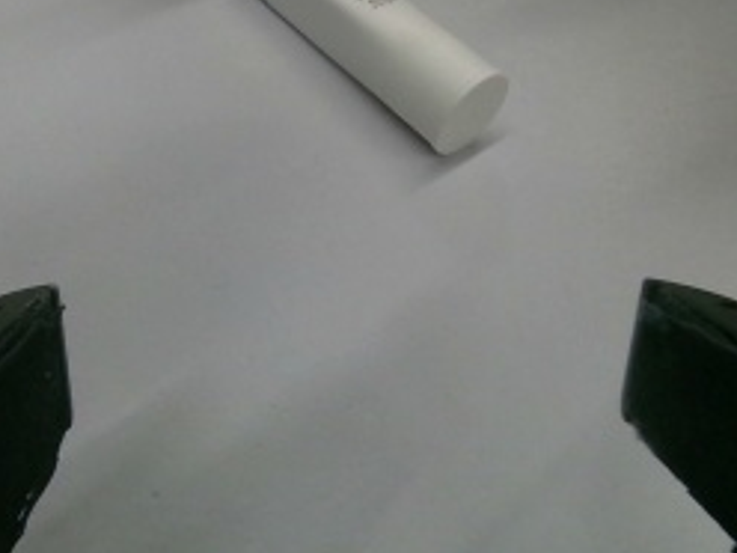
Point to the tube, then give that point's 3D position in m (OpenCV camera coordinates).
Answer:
(378, 28), at (0.002, -0.065, 0.168)

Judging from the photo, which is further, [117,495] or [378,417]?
[378,417]

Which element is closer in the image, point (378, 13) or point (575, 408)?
point (575, 408)

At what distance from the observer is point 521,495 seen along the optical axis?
127mm

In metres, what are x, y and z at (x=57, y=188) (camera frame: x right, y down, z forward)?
(-0.073, -0.021, 0.142)

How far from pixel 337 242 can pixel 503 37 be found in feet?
0.342

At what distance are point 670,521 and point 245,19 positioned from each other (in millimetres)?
168

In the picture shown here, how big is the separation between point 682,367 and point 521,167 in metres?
0.106

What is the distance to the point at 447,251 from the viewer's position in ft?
0.516

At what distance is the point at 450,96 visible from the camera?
0.525ft

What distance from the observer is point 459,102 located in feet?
0.526

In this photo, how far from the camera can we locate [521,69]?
204 millimetres

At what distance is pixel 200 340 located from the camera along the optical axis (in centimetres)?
13.0

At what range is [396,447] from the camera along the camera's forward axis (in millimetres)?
127

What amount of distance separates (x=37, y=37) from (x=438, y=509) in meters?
0.160

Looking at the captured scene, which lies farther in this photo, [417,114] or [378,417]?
[417,114]

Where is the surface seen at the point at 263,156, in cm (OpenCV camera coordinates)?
(-2.7, -3.1, 16.2)

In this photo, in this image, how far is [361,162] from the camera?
0.551 feet
